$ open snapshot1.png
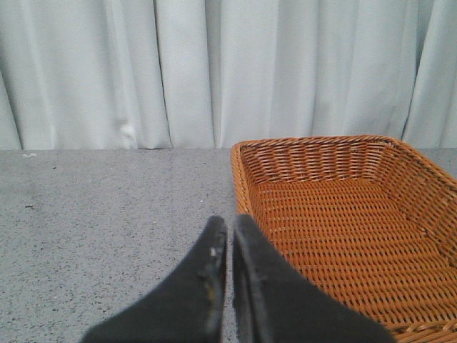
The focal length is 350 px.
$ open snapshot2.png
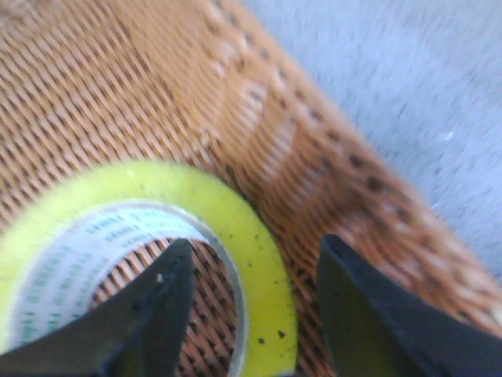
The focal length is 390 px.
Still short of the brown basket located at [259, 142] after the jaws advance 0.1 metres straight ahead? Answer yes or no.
no
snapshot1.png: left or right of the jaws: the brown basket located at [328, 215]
right
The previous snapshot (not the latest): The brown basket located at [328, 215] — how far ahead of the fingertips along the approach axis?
0.274 metres
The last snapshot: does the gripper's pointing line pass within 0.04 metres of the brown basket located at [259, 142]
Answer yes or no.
yes
